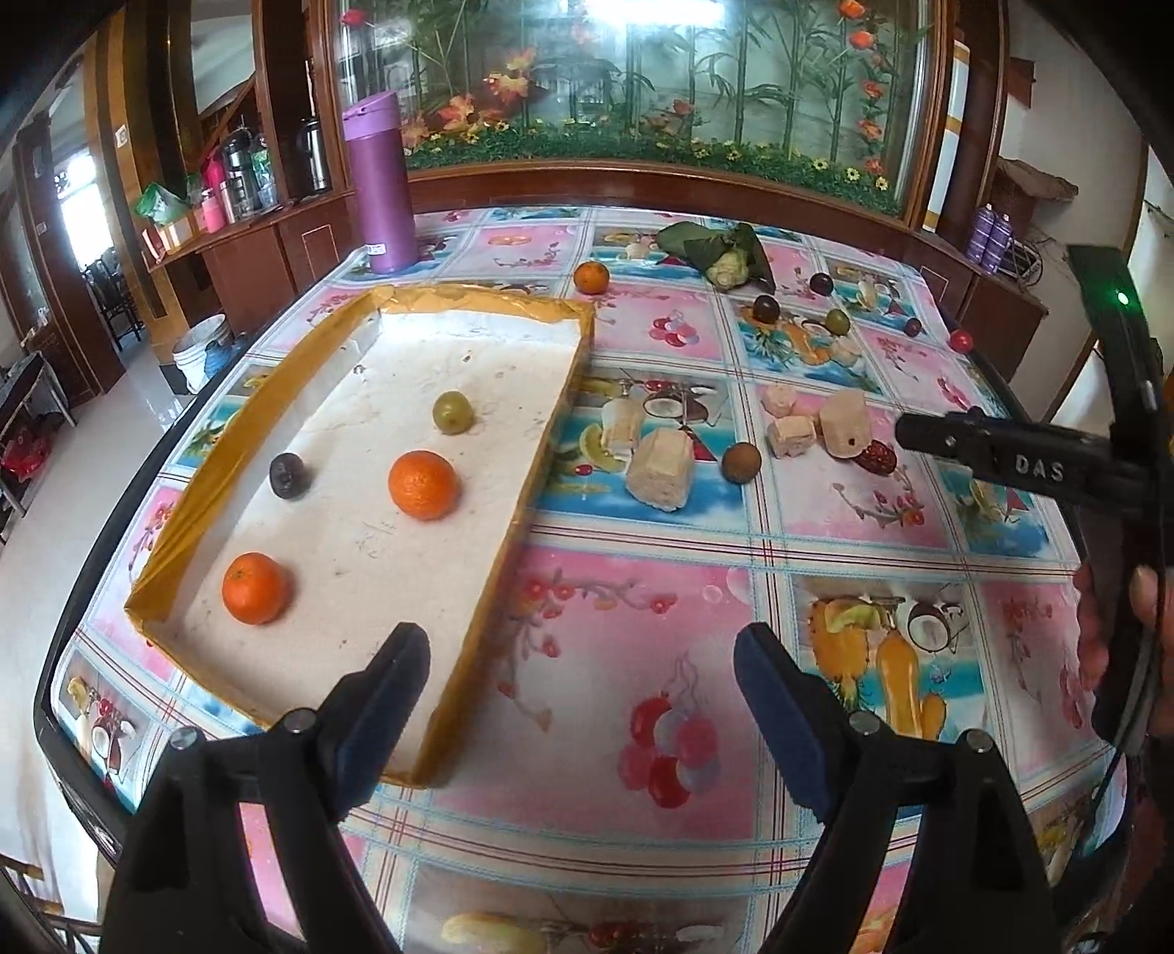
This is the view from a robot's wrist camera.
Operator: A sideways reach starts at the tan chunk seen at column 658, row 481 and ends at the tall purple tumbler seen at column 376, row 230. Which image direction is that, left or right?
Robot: Left
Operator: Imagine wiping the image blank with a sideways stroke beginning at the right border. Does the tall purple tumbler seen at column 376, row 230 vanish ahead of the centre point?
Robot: No
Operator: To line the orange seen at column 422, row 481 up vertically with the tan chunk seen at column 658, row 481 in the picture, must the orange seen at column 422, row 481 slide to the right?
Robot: Yes
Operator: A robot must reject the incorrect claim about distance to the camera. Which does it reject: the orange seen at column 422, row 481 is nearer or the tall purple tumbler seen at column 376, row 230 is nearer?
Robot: The tall purple tumbler is nearer
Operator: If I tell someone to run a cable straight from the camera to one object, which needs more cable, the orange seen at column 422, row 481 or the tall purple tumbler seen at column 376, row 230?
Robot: The tall purple tumbler
